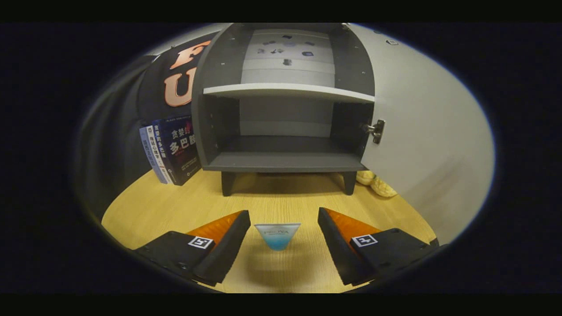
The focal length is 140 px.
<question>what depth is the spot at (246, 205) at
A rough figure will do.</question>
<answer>33 cm</answer>
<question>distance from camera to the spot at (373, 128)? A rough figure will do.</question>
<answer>27 cm</answer>
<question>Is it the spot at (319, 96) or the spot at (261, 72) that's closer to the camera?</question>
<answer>The spot at (319, 96)</answer>
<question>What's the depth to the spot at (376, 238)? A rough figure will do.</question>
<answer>7 cm</answer>
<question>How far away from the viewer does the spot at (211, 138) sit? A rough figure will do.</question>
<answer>32 cm</answer>
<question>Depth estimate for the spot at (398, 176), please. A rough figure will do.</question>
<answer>20 cm</answer>
